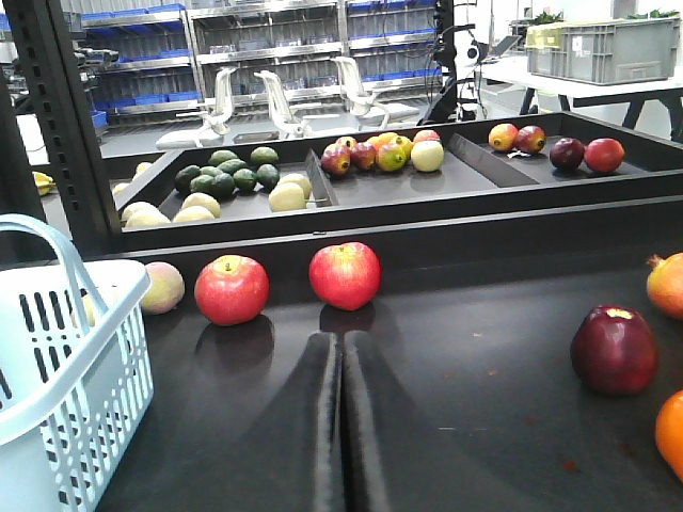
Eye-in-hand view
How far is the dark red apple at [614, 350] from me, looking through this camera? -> 48.8 cm
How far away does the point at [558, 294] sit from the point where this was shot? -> 72.1 cm
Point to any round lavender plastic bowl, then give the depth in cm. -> The camera can't see the round lavender plastic bowl from here.
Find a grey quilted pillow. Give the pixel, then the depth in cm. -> I can't spot any grey quilted pillow.
